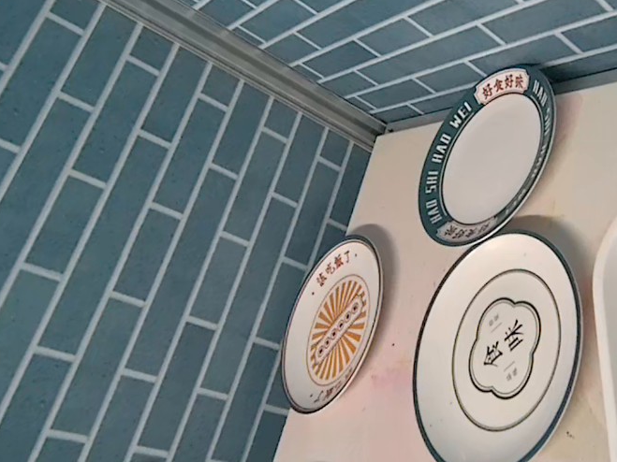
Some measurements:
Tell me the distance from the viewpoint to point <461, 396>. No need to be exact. 54 cm
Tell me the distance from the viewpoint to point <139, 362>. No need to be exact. 76 cm
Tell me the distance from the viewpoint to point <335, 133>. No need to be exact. 86 cm
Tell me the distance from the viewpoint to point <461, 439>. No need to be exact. 52 cm
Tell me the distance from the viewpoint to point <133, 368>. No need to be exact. 75 cm
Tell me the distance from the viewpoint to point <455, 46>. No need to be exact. 60 cm
